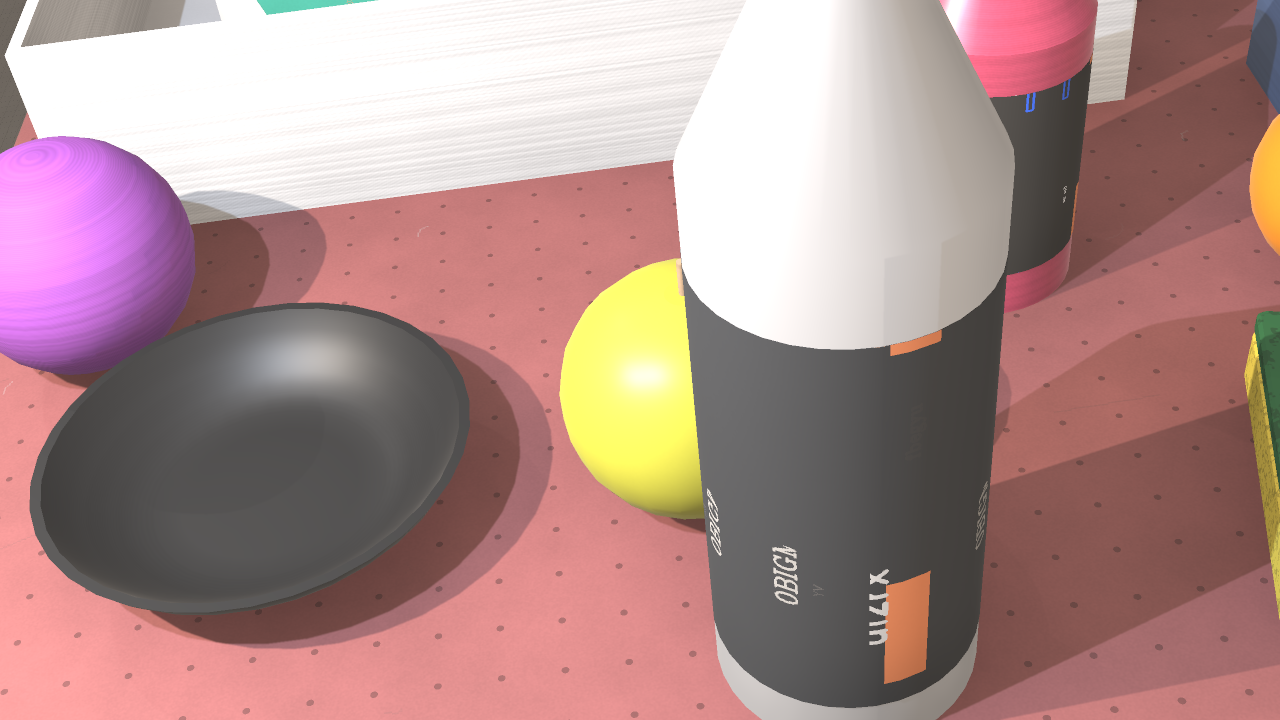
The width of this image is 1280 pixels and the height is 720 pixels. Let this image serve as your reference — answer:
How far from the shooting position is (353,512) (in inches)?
17.40

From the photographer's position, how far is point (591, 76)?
54.2cm

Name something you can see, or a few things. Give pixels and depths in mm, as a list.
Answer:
- bowl (250,458): 463 mm

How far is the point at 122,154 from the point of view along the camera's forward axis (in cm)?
48.1

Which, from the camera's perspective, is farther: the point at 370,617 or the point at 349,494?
the point at 349,494

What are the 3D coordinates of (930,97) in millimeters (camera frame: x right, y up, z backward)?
(51, 46, -275)

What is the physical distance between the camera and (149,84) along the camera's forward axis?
0.526m

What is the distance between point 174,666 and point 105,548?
0.042m

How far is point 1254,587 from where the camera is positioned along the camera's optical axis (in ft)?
1.308

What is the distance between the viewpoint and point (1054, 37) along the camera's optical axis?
42.9cm

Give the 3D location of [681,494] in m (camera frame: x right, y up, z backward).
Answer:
(0.011, -0.034, -0.402)

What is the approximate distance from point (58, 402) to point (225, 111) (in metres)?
0.114

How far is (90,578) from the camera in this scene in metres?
0.405

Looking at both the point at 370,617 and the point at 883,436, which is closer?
the point at 883,436

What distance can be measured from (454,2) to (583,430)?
0.182 metres

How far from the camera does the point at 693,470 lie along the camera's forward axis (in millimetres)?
396

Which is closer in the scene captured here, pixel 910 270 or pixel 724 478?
pixel 910 270

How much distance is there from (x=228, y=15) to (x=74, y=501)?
25.5 cm
